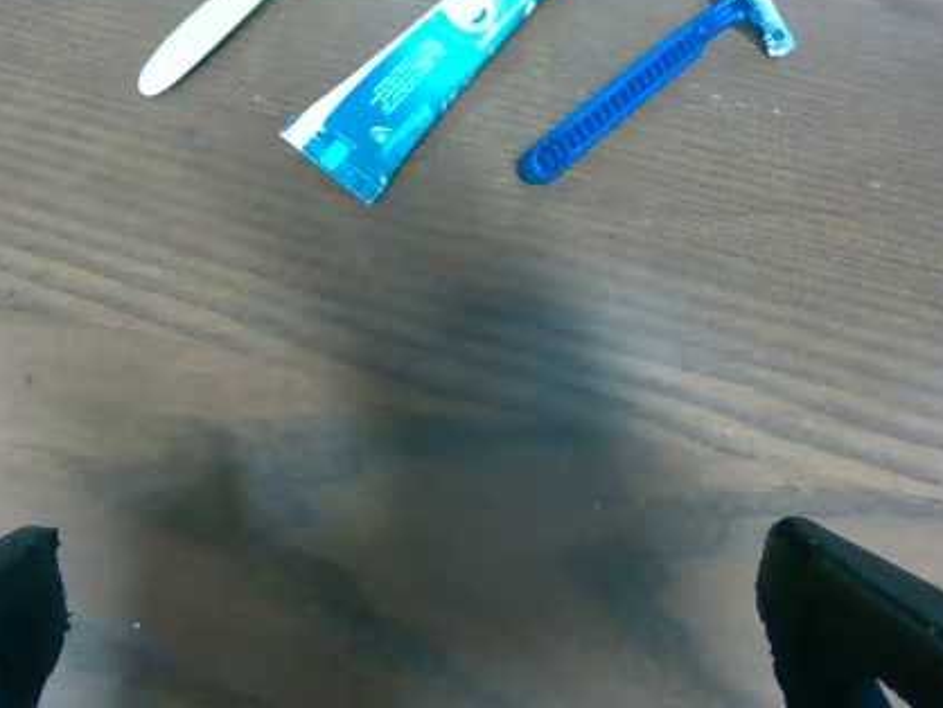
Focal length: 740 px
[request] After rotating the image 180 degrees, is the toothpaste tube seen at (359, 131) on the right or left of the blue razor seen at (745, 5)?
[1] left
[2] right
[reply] 2
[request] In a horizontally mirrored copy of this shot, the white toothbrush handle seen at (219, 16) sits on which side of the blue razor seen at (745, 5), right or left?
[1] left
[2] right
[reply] 2
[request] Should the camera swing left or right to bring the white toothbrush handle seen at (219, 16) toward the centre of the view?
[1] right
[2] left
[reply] 2
